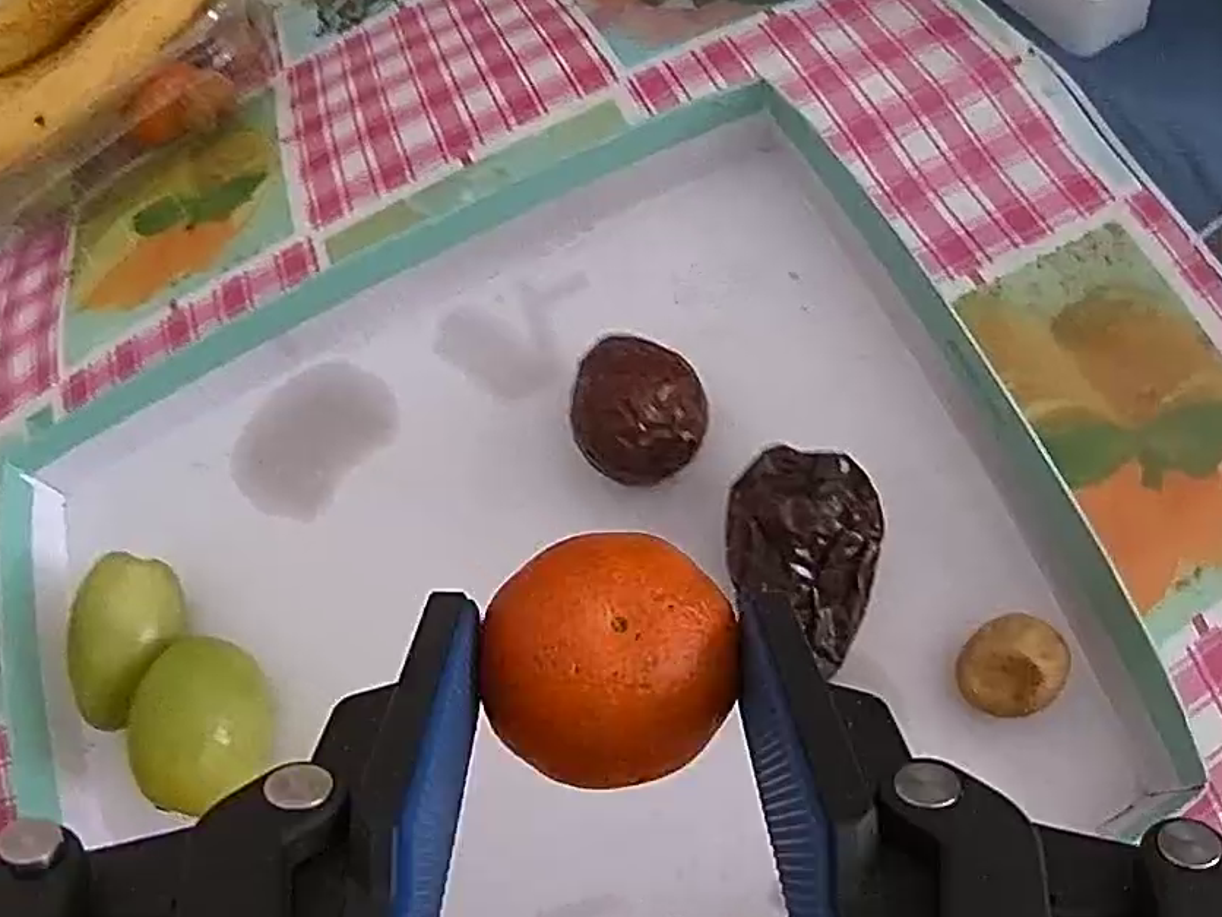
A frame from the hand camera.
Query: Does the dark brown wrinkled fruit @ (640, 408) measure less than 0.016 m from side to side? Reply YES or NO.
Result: NO
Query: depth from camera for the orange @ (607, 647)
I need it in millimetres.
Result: 104 mm
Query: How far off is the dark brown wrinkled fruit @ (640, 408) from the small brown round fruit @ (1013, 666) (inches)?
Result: 4.1 in
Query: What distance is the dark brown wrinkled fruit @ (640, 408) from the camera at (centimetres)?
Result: 21.2 cm
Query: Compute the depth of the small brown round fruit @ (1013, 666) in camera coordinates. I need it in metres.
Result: 0.173 m
